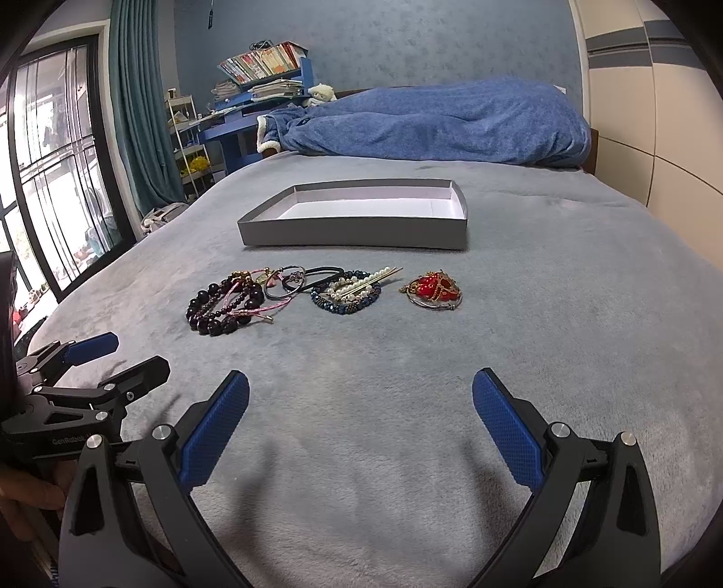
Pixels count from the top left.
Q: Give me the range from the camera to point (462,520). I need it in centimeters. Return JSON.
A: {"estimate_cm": 9.0}
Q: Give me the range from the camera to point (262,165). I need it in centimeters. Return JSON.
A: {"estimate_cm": 86.1}
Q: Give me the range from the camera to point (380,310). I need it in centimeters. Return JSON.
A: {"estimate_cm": 22.5}
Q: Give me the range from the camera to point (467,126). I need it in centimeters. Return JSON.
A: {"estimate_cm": 86.3}
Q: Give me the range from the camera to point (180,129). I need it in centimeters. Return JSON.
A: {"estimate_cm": 157.7}
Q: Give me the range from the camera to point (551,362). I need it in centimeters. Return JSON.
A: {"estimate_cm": 15.5}
